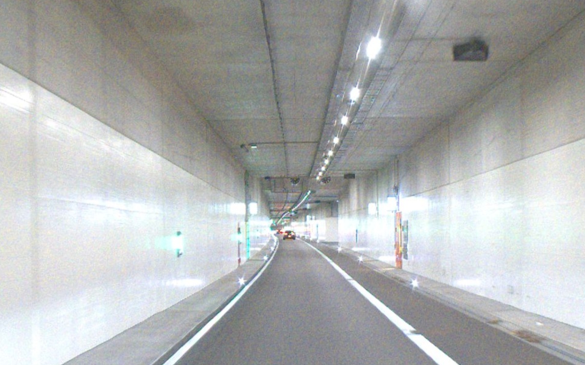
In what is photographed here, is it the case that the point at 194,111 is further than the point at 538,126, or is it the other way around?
the point at 194,111

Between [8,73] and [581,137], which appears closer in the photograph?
[8,73]

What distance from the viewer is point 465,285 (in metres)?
27.8

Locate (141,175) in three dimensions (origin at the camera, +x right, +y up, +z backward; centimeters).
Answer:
(-266, 11, -1743)

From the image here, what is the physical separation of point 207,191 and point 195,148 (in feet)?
12.7

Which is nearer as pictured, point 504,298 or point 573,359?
point 573,359

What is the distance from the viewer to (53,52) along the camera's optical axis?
11474 mm

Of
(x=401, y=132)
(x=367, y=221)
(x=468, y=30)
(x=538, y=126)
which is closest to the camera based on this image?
(x=468, y=30)

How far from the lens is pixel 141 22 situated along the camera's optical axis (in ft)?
54.8

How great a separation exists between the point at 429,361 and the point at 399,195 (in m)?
33.1

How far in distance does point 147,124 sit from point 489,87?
31.3 ft

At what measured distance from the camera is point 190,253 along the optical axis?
24969mm

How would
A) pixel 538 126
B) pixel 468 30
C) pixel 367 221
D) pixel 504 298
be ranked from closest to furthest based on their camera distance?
pixel 468 30
pixel 538 126
pixel 504 298
pixel 367 221

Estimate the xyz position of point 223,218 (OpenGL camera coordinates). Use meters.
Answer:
(-2.56, -1.30, -36.84)

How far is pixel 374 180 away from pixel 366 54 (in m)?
39.2

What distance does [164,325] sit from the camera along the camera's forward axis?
53.2 feet

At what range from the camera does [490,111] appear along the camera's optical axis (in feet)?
78.5

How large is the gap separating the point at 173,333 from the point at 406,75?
1006 centimetres

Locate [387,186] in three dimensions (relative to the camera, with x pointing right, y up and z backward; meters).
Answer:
(4.90, -0.20, -50.70)

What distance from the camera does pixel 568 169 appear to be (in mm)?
17071

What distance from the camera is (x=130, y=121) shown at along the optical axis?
16553 millimetres

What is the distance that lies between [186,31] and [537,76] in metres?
6.97

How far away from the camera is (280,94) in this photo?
25.7m
